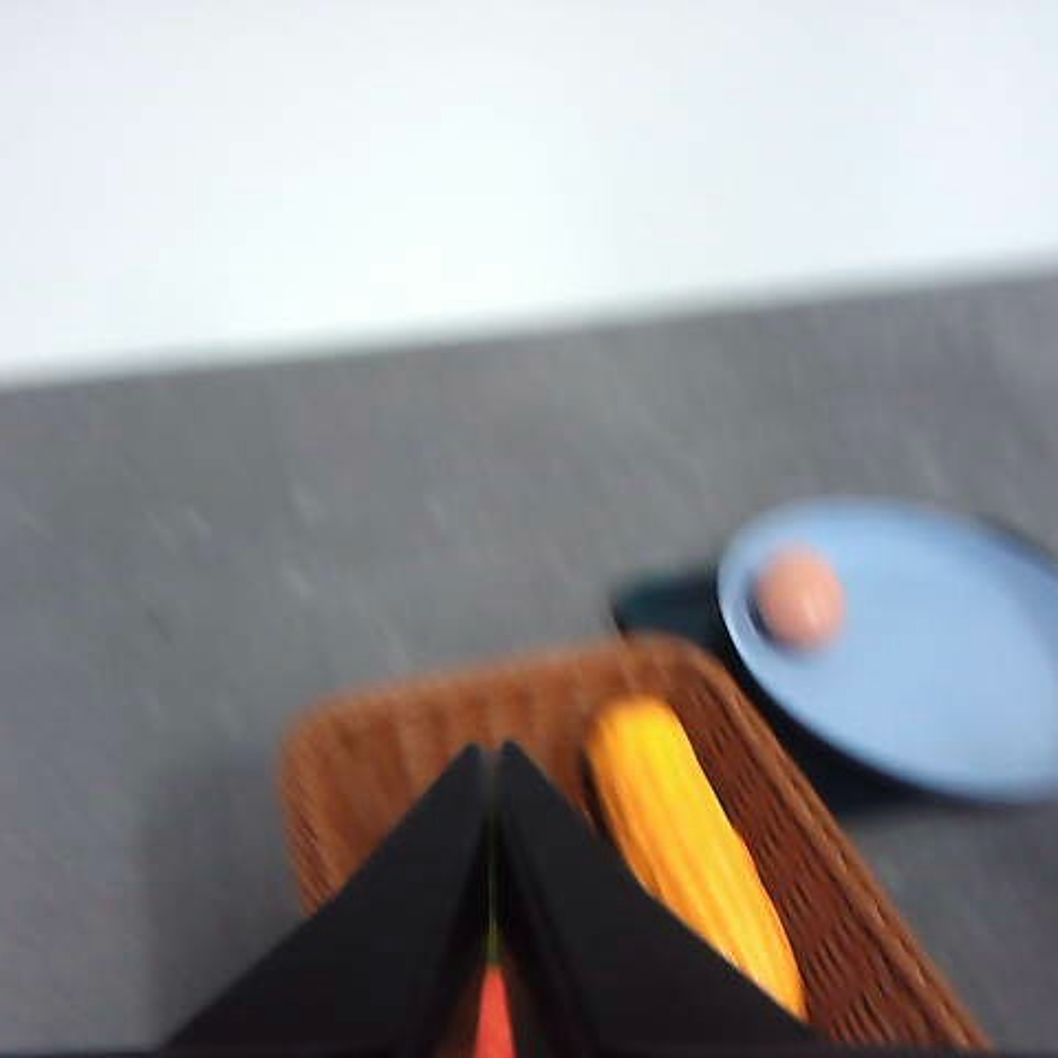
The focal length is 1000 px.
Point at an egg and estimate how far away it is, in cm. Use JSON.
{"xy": [801, 607], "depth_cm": 52.5}
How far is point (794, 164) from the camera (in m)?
0.85
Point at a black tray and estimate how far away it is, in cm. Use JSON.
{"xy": [675, 605], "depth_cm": 57.2}
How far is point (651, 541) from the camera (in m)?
0.63
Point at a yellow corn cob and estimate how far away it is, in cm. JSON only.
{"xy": [675, 836], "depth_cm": 38.2}
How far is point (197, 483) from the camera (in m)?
0.65
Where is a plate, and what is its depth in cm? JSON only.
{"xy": [977, 677], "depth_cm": 53.4}
